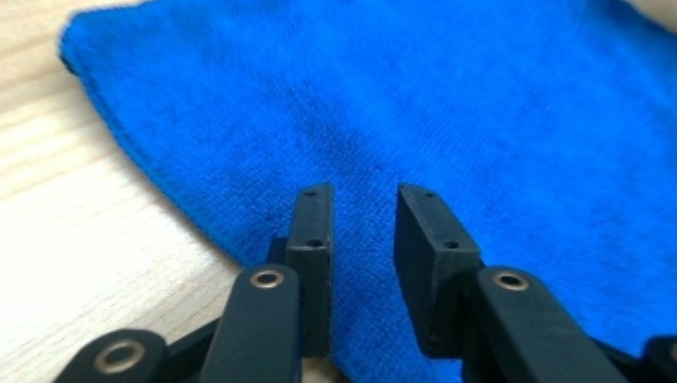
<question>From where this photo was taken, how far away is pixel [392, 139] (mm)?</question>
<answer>154 mm</answer>
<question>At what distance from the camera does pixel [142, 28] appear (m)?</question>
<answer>0.140 m</answer>
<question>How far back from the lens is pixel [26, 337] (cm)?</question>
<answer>9.6 cm</answer>
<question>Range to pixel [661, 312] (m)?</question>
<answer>0.156 m</answer>
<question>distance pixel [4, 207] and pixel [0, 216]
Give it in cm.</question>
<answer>0.3 cm</answer>
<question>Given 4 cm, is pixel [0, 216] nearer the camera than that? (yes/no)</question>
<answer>no</answer>
